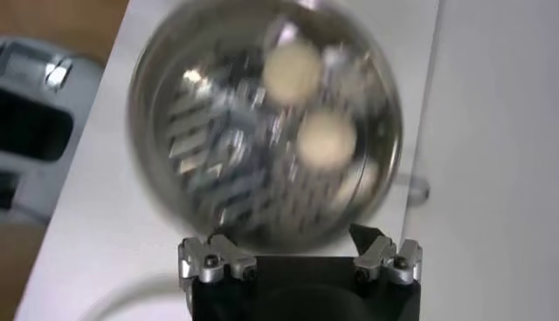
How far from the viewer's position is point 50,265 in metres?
0.422

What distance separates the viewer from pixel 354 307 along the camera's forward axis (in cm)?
12.3

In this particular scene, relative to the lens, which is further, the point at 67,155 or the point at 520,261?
the point at 67,155

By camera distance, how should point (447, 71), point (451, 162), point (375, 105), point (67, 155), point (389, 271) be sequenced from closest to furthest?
point (389, 271)
point (375, 105)
point (451, 162)
point (447, 71)
point (67, 155)

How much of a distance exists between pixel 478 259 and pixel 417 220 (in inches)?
5.36

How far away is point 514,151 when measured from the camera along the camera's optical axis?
412 millimetres

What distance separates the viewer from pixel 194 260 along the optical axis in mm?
152

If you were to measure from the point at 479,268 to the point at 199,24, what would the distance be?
0.498 m

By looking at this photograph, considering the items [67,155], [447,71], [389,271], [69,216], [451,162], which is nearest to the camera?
[389,271]

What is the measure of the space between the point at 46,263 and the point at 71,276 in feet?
0.128

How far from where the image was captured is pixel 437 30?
2.023ft

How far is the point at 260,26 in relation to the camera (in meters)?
0.360

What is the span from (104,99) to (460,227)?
1.983ft

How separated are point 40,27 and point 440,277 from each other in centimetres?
156.2

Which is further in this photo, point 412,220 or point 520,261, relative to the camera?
point 412,220

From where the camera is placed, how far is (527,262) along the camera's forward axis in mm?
369

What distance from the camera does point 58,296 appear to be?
422 mm

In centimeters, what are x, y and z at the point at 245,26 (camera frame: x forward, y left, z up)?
(35.7, 4.6, 16.9)

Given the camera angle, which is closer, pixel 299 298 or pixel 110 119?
pixel 299 298

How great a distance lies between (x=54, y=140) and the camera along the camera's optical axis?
86.7cm

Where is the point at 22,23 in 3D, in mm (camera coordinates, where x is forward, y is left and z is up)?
(1115, 1019, 539)

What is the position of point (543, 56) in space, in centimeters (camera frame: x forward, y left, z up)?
(43.8, -40.2, 16.3)

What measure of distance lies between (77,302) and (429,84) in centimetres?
74.4
